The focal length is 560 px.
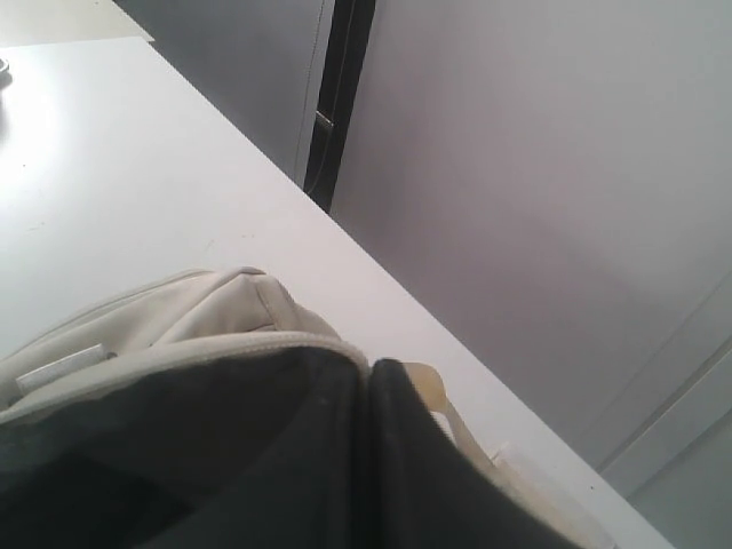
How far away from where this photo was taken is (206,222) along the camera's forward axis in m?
0.618

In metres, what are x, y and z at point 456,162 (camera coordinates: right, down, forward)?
(0.159, -0.152, 0.972)

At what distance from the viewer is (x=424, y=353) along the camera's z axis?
21.18 inches

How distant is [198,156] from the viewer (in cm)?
70.2

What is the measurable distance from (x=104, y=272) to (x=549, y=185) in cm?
61.4

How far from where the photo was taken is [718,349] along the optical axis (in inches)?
28.52

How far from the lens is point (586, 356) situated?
2.912ft

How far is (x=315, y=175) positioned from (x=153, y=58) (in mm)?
473

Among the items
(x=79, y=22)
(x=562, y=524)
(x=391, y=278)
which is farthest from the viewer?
(x=79, y=22)

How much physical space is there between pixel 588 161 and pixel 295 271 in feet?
1.475

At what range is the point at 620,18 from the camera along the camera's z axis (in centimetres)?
68.9

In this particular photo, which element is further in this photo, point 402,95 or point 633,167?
point 402,95

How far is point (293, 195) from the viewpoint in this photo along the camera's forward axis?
68.0 centimetres

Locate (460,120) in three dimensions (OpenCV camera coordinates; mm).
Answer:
(158, -216, 934)

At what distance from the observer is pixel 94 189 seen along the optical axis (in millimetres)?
624

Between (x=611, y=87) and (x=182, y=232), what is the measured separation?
0.555 m

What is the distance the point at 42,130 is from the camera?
683 mm

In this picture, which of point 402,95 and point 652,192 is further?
point 402,95

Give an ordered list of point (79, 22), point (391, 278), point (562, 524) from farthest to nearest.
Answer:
point (79, 22) → point (391, 278) → point (562, 524)

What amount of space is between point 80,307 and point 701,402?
76.2cm

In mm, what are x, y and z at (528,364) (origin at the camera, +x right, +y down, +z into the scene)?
(287, 198, 988)

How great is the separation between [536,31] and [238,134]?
0.430 metres

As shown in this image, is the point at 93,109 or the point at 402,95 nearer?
the point at 93,109
